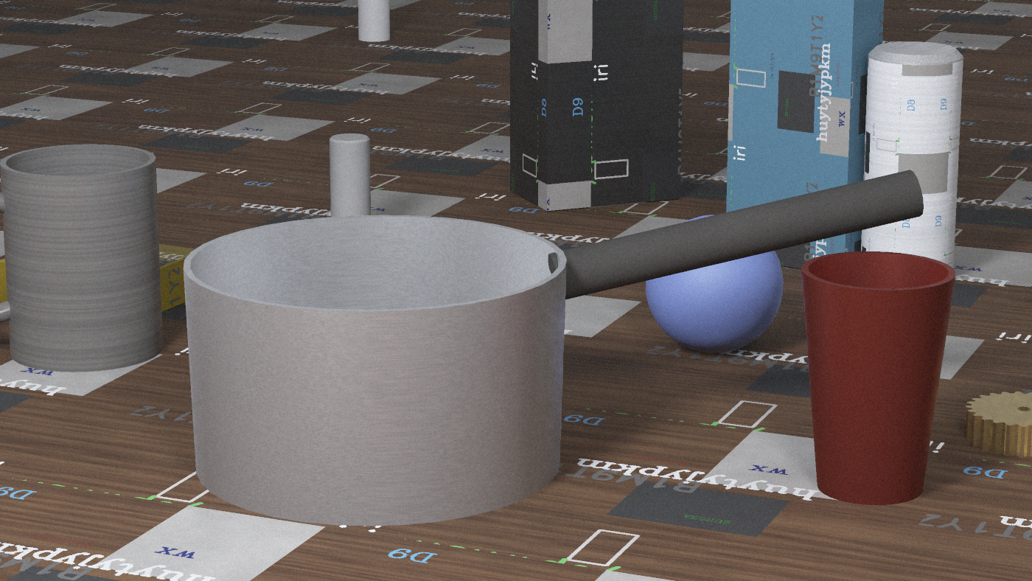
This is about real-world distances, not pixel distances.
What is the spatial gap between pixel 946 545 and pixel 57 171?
53.2 centimetres

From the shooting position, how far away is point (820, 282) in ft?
3.529

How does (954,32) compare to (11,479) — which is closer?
(11,479)

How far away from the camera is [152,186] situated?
50.94 inches

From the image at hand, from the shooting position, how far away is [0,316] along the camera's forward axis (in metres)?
1.300

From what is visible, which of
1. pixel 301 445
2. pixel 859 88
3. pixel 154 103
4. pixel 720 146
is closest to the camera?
pixel 301 445

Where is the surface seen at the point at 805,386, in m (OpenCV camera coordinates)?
(0.144, 0.048, 1.262)

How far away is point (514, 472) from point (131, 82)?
104.0 cm

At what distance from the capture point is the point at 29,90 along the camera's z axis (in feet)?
6.645

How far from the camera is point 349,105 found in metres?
1.966

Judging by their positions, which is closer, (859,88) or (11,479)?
(11,479)

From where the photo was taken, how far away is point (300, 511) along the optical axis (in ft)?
3.531

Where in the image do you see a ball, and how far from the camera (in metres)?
(718, 302), 1.280 metres

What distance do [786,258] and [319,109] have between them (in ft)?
1.870

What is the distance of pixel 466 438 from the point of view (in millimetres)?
1073

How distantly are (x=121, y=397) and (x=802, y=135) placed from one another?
0.442 metres

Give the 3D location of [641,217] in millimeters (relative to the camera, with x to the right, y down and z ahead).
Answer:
(80, -47, 1609)

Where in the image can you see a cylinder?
(349,175)

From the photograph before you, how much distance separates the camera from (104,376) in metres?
1.279
